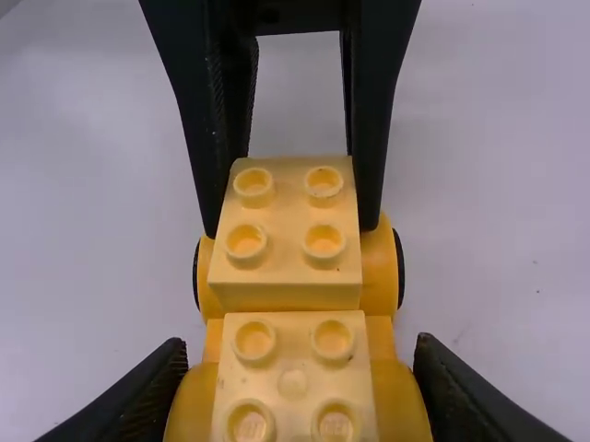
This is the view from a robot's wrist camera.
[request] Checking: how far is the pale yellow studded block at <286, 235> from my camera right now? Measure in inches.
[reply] That's 3.2 in.
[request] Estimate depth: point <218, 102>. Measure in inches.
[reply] Depth: 3.3 in.
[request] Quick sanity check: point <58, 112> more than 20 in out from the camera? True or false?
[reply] false
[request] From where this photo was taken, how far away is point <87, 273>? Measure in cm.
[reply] Depth: 13.8 cm.
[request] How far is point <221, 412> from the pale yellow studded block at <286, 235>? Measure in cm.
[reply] Best guess: 3.7 cm.
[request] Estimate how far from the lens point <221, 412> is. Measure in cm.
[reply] Looks like 6.8 cm.
